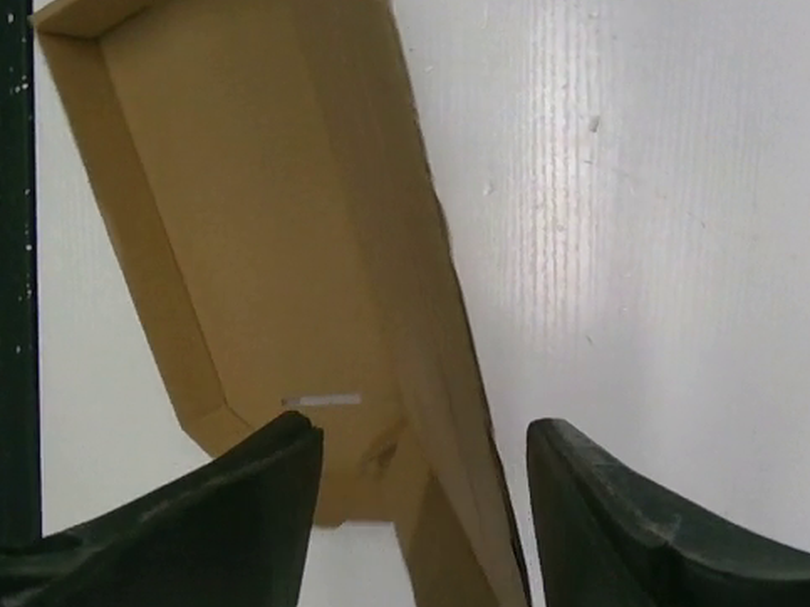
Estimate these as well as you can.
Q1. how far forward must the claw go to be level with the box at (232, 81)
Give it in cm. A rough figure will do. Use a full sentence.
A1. The forward offset of the box from the gripper's fingertips along the approach axis is 20 cm.

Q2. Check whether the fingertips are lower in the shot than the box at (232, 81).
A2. Yes.

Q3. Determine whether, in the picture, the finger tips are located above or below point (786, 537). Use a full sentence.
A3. The finger tips appear above point (786, 537) in the picture.

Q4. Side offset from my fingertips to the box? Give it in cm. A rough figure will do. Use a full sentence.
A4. The lateral move that lines the hand up with the box is 9 cm to the left.

